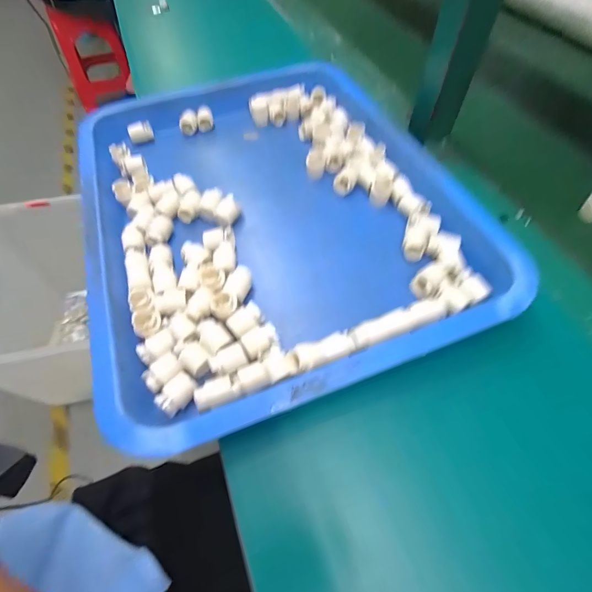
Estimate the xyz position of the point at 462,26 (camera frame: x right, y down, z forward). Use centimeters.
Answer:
(15.7, -25.4, 32.1)

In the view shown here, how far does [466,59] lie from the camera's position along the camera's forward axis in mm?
348

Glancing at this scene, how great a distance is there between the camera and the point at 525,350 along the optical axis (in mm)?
319

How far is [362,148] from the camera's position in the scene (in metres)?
0.382

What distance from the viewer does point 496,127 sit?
463 mm

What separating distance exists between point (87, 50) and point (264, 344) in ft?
8.504

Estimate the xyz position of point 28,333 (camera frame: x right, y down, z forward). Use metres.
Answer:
(-0.728, 0.103, 0.926)

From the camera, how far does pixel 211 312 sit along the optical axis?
0.272 metres

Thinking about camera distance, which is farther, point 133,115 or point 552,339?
point 133,115

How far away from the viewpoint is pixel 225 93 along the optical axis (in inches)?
18.10

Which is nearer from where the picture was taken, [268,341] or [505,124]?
[268,341]

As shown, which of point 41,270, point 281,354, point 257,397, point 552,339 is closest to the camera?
point 257,397

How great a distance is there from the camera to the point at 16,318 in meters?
0.906

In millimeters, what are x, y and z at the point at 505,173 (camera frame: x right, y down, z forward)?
(247, -144, 401)

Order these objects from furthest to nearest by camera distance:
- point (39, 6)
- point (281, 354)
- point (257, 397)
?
point (39, 6)
point (281, 354)
point (257, 397)

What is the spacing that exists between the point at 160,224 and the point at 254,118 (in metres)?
0.206

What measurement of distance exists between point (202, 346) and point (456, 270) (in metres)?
0.218

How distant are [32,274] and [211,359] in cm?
89.4

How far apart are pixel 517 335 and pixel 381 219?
17.0cm

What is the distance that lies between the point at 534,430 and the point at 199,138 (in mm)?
500

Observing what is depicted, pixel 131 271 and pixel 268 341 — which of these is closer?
pixel 268 341

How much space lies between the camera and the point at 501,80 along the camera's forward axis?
0.533 metres

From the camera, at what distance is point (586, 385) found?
0.950ft
